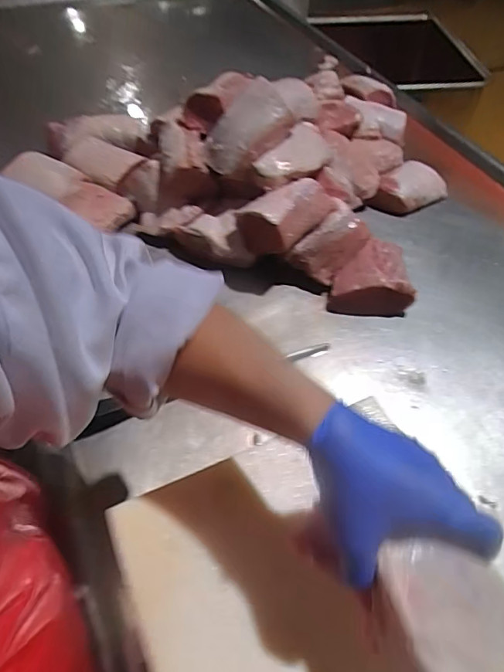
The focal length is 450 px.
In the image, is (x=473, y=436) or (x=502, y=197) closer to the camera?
(x=473, y=436)

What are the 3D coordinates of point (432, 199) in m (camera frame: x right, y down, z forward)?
(0.433, -0.328, 1.092)

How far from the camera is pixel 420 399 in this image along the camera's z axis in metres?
0.737

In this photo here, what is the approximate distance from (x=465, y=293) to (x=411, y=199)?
264 mm

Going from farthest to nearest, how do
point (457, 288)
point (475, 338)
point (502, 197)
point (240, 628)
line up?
point (502, 197), point (457, 288), point (475, 338), point (240, 628)

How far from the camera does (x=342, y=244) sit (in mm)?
840

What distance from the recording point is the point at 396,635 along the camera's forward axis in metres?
0.299

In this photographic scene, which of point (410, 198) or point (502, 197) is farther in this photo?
point (502, 197)

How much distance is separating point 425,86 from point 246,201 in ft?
6.111

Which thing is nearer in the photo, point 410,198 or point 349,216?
point 349,216

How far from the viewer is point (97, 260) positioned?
33.2 cm

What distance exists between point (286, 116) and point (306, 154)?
78mm

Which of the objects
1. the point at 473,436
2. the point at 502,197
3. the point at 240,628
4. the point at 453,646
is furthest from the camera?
the point at 502,197

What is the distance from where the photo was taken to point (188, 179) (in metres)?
0.847

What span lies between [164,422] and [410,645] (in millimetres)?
455

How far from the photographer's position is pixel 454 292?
91.2 cm

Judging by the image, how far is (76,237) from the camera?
325mm

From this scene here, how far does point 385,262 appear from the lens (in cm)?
84.8

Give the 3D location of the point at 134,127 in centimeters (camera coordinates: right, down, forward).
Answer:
(-26.5, -47.2, 102.8)

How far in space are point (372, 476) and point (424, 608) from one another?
0.087m

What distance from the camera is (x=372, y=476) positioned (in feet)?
1.048

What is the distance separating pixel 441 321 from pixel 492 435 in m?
0.235

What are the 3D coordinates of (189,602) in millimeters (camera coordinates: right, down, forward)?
(-53, 227, 387)
